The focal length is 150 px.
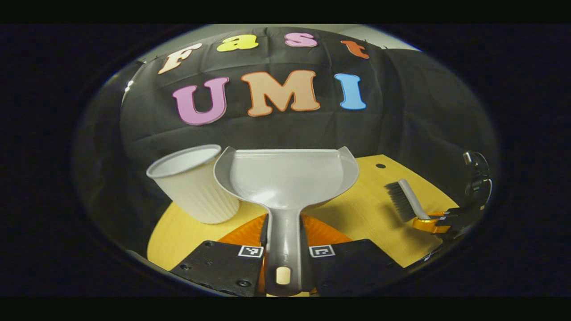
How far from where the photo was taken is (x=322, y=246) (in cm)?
6.8

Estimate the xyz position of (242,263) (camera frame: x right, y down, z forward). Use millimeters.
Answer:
(-22, 59, 52)

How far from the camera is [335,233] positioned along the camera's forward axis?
0.303 feet

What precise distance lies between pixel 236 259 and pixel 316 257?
0.142ft

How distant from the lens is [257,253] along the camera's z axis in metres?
0.063

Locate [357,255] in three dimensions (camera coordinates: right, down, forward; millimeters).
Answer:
(40, 59, 54)

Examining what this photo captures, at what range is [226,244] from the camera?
68 millimetres

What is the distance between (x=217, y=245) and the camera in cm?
6.5

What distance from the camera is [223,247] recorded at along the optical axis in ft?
0.211

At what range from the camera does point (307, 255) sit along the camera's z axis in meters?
0.062

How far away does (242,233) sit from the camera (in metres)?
0.091

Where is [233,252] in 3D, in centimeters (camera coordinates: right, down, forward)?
(-3.0, 5.9, 6.1)
